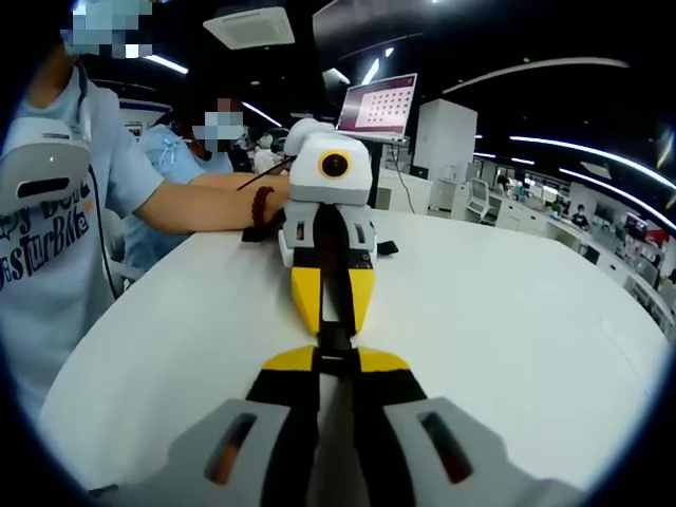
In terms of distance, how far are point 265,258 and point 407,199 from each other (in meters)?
1.755

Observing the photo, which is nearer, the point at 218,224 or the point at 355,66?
the point at 218,224

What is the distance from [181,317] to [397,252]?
0.252 meters

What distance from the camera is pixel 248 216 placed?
11.39 inches

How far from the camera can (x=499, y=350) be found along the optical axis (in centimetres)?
12.9

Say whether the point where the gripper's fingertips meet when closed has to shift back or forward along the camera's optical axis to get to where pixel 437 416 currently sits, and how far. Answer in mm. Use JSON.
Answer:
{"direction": "back", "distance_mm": 80}

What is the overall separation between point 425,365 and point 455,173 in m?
4.322

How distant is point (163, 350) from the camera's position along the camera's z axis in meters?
0.103

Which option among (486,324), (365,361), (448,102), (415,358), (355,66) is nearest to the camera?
(365,361)

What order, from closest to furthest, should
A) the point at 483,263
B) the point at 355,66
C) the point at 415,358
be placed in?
the point at 415,358
the point at 483,263
the point at 355,66

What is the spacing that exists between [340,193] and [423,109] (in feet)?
17.559

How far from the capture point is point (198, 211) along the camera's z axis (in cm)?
27.1

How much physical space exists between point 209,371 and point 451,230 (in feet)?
1.492

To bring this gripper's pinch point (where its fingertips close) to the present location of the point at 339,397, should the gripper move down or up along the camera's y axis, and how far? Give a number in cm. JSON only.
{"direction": "down", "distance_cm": 2.2}

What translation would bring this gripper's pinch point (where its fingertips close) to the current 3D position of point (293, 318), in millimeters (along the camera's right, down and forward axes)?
(-43, -8, 28)

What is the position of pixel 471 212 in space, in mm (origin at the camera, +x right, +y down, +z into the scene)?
(1991, -594, 2844)

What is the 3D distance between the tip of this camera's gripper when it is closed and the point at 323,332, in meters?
0.024

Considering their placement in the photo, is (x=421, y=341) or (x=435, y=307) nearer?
(x=421, y=341)

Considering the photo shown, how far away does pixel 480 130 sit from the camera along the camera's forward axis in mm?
4152

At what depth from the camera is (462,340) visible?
0.142m

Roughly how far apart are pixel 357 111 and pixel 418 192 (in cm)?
125.3

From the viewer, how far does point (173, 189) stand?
0.265 meters

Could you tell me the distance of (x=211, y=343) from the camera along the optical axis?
0.121 metres

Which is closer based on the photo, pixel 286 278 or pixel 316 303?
pixel 316 303

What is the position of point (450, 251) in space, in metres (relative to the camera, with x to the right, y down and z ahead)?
(0.172, -0.001, 0.309)

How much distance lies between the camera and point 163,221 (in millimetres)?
259

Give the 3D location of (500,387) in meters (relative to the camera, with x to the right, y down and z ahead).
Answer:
(0.108, 0.089, 0.098)
